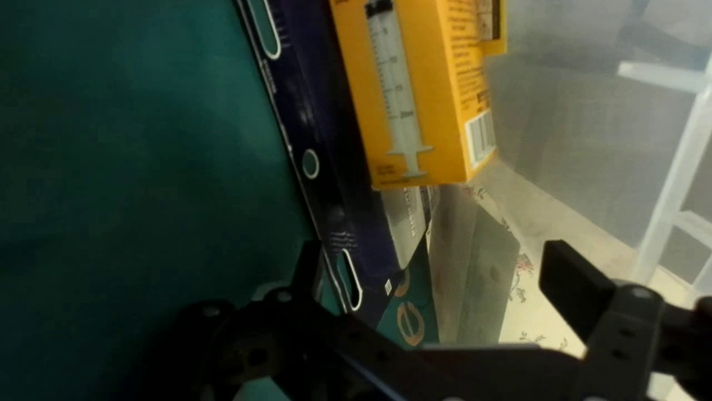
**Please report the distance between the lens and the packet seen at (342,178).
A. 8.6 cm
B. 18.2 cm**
B

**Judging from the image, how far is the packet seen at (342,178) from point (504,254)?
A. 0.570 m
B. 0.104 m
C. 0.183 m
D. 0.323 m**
B

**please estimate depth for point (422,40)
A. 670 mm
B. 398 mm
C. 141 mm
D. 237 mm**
C

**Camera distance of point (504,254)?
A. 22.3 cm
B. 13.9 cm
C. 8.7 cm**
A

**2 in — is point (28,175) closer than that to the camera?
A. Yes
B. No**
B

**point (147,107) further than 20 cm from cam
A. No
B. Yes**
A

